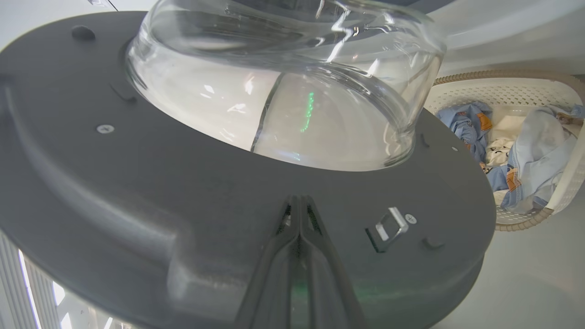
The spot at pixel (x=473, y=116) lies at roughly 43.9cm from the camera.
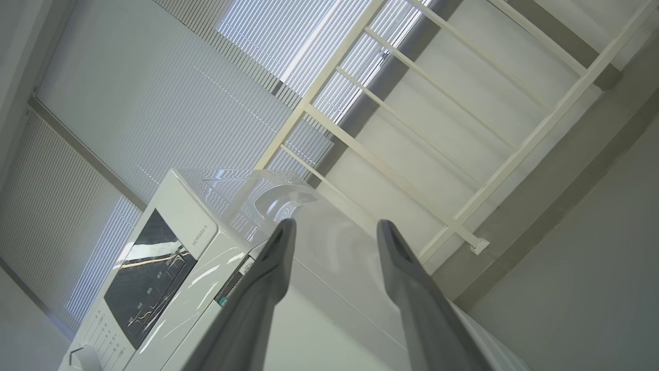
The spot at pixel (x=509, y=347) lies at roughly 72.8cm from the camera.
